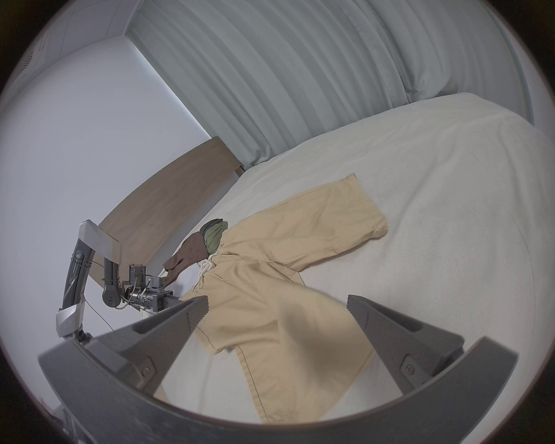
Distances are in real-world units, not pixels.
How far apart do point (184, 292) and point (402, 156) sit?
75.0 centimetres

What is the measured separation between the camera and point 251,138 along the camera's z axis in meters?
1.22

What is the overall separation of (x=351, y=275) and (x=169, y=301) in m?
0.44

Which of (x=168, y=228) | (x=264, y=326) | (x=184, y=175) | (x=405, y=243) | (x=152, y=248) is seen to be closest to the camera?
(x=405, y=243)

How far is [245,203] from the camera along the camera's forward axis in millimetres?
718

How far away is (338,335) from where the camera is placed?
13.3 cm

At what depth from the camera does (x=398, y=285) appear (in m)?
0.14

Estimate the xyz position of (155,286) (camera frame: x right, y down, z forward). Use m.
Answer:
(-0.350, 0.184, 0.339)

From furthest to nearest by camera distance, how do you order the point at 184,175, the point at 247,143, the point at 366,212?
the point at 247,143 → the point at 184,175 → the point at 366,212

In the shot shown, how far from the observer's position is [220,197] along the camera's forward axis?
1.25 m

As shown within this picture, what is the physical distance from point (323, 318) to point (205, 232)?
0.58m

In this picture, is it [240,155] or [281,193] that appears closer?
[281,193]

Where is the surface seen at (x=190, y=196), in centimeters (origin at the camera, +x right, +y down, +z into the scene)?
(-66.3, -19.6, 104.8)

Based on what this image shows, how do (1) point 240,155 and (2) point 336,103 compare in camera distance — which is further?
(1) point 240,155

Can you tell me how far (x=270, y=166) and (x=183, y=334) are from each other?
42.45 inches

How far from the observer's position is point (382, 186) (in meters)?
0.28

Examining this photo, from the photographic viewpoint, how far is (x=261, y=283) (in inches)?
9.14

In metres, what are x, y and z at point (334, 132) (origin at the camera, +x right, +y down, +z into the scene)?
(0.381, -0.591, 0.860)

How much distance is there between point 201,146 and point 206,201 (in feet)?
1.68

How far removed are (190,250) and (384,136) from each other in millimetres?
891

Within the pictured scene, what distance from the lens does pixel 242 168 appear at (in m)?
1.47

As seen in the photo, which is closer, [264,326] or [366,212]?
[264,326]

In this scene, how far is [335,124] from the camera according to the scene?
0.92 m
